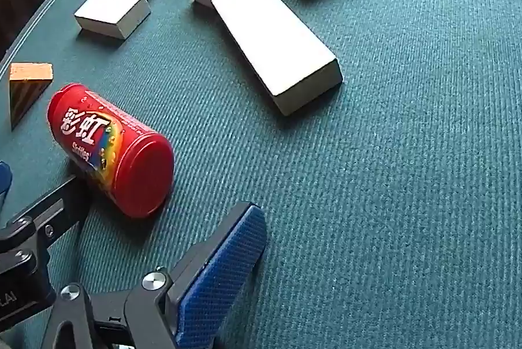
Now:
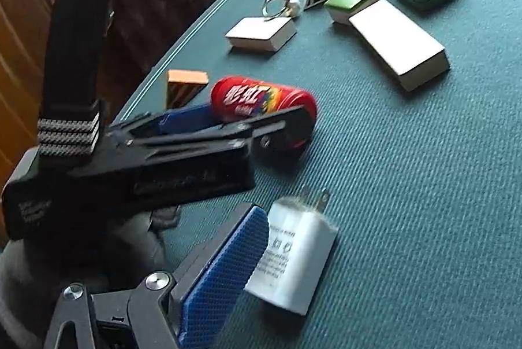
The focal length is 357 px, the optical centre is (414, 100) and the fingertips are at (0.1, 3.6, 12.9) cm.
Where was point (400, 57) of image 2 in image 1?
[275, 69]
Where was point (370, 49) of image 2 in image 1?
[236, 48]
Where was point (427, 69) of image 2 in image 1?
[312, 86]
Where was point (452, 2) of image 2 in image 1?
out of view
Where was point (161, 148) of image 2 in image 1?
out of view
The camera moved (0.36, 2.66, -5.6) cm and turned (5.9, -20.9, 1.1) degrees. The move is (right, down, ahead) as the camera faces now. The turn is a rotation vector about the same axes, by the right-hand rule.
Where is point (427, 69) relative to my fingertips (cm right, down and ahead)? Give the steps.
Match in image 1: (312, 86)
Lens distortion: small
With the camera's turn undone = (312, 86) rotated by (-5.9, 20.9, -1.1) degrees = (445, 124)
Disparity in y = 124 − 69 = 55 px
Pixels from centre = 124 − 100 = 24 px
Depth = (focal length × move down − pixels from centre × move ahead) ÷ disparity = (357 × 2.66 − 24 × (-5.6)) ÷ 55 = (949.62 − (-134.4)) ÷ 55 = 1084.02 ÷ 55 = 19.7 cm
Right of the camera = (x − centre x) × depth ÷ focal length = (427 − 414) × 19.7 ÷ 357 = 0.7 cm
Down from the camera = (y − centre y) × depth ÷ focal length = (69 − 100) × 19.7 ÷ 357 = -1.7 cm
From the fingertips = (right, down, depth) − fingertips = (0.7, -1.7, 19.7) − (0.1, 3.6, 12.9) = (0.6, -5.3, 6.8) cm
Between the fingers? no
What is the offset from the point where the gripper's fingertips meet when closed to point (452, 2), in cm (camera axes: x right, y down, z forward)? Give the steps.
Match in image 1: out of view, so can't triangulate
Depth ≈ 25.8 cm
Right of the camera ≈ 2.9 cm
Down from the camera ≈ -7.3 cm
From the fingertips = (right, down, depth) − fingertips = (2.9, -7.3, 25.8) − (0.1, 3.6, 12.9) = (2.8, -10.9, 12.9) cm
Between the fingers? no
